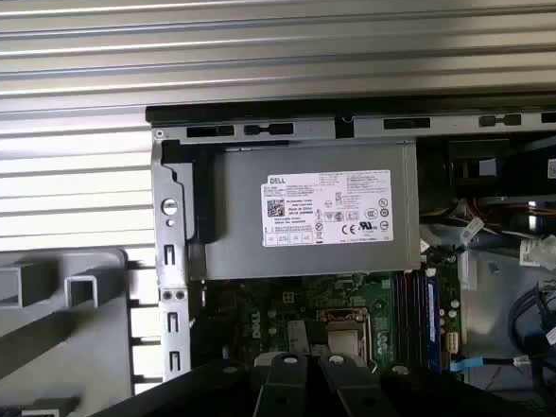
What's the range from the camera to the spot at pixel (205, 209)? ~22 cm
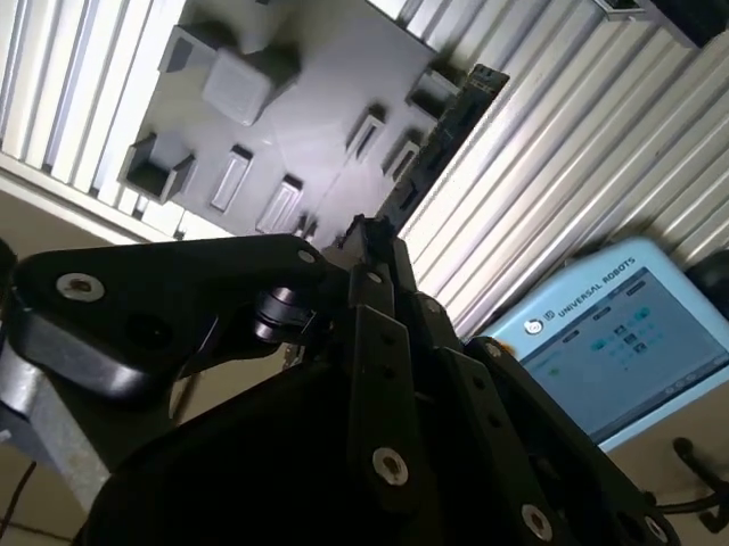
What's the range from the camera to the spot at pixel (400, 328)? ~10 cm
